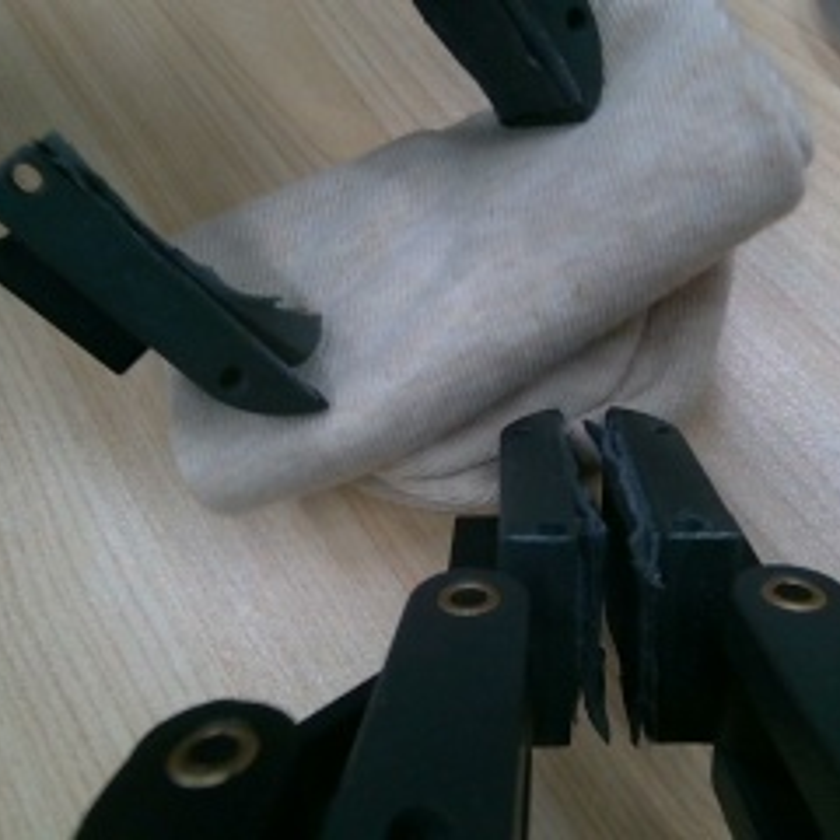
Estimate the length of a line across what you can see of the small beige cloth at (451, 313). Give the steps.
Real size: about 8.7 cm
Edge pixels: (180, 468), (800, 115)
Size in pixels = sqrt((800 - 180)^2 + (468 - 115)^2) = 713 px
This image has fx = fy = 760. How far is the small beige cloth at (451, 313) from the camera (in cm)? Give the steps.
Depth = focal length * real size / size in pixels = 760 * 8.7 / 713 = 9.3 cm
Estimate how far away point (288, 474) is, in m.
0.098
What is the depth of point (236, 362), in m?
0.087
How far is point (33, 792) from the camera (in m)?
0.107
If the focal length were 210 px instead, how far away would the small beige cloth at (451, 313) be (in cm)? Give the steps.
Depth = focal length * real size / size in pixels = 210 * 8.7 / 713 = 2.6 cm
